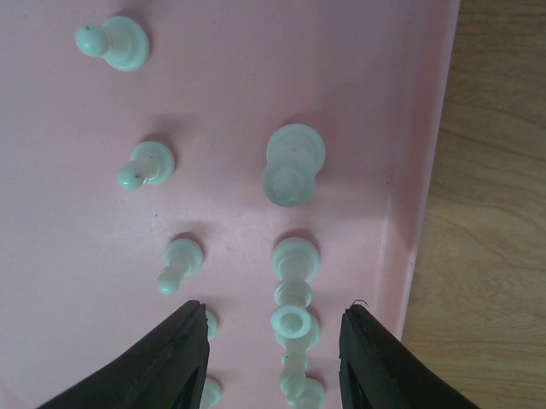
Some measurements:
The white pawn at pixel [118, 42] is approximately 22 mm in width.
